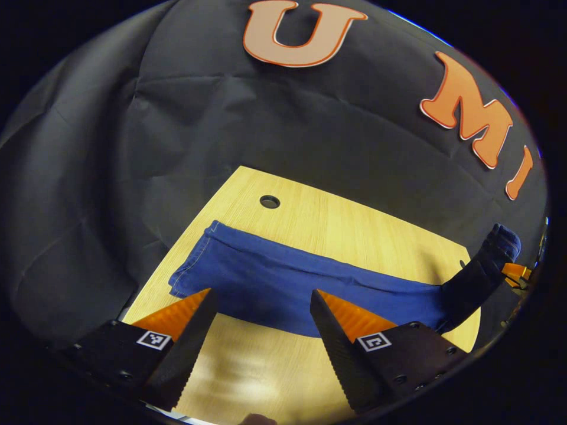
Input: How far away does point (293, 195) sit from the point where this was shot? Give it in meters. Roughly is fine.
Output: 0.50
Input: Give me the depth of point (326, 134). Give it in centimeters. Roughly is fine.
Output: 40
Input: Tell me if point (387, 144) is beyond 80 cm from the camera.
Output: No.
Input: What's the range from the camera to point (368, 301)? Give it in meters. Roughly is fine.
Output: 0.30
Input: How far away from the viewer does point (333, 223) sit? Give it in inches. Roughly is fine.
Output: 18
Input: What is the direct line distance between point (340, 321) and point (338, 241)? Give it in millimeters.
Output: 330
